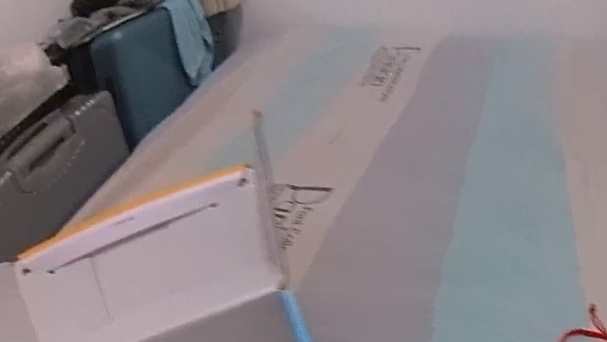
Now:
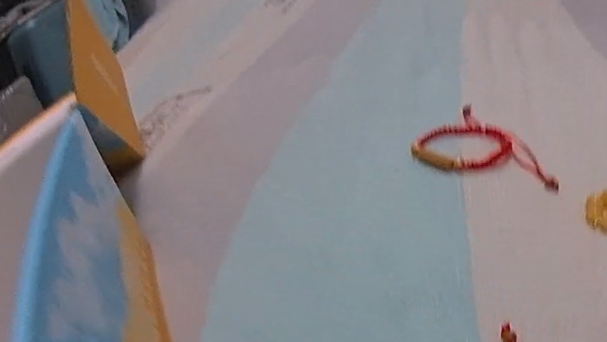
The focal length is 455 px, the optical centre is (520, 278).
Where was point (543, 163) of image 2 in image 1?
out of view
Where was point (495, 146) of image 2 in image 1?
out of view
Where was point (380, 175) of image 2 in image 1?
out of view
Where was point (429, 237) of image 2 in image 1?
out of view
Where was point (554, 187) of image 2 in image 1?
out of view
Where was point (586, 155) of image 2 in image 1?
out of view
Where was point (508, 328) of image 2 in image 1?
out of view
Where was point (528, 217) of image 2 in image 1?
out of view
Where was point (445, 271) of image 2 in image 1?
out of view
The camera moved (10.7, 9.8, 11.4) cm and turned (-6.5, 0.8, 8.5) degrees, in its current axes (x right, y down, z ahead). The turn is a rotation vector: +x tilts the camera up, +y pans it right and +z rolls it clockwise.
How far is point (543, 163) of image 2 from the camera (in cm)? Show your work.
Same point in image 1: out of view, so can't triangulate
Depth: about 28.7 cm
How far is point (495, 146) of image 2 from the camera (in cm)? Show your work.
Same point in image 1: out of view, so can't triangulate
Depth: about 29.8 cm
